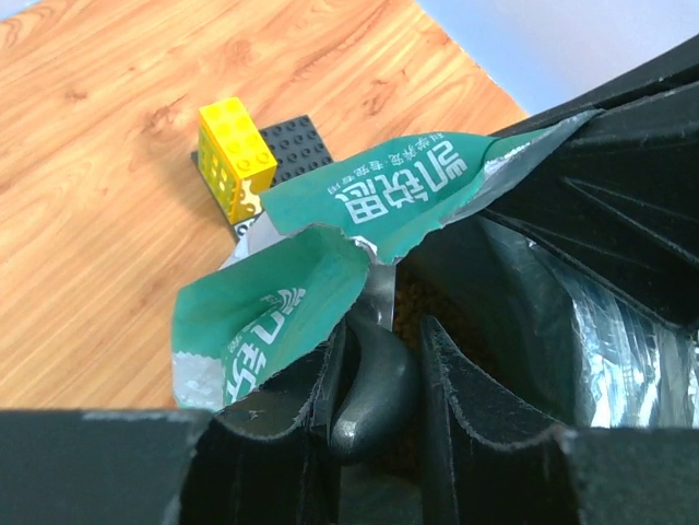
(1) Pick the nearer of the point at <223, 111> and the point at <139, 38>.
Solution: point at <223, 111>
(2) Who's closer to the camera, the point at <155, 394> or the point at <180, 125>?
Solution: point at <155, 394>
(3) Figure out the depth difference between the point at <193, 44> and the closer point at <682, 217>
Report lengths in centimetres.
Solution: 39.1
(4) depth of the point at <10, 83>
Report lengths in centimetres.
Solution: 43.4
(5) Tell me the distance between the point at <193, 44> and the point at <10, 83>. Report lengths in centimetres.
Solution: 16.5
